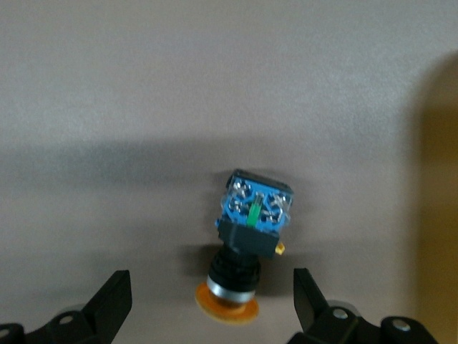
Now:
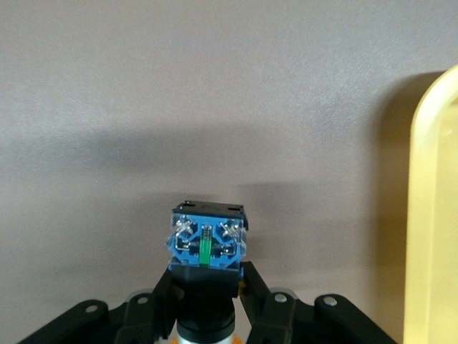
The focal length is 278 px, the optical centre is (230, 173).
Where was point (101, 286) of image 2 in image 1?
hidden
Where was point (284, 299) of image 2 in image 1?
on the gripper
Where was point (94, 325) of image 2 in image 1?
on the gripper
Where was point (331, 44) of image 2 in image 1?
[370, 14]
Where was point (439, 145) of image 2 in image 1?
out of view
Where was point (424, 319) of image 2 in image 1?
out of view
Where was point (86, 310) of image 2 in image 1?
on the gripper
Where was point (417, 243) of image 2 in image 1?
out of view
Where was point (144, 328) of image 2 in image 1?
on the gripper
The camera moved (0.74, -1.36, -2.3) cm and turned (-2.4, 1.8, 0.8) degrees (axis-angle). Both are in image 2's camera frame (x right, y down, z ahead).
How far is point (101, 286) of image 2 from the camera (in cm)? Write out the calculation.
Same point in image 1: hidden, so can't triangulate
Estimated depth ≈ 21.1 cm
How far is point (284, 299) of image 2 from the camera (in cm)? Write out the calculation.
Same point in image 1: it moves with the camera, so can't triangulate
Estimated depth ≈ 11.6 cm
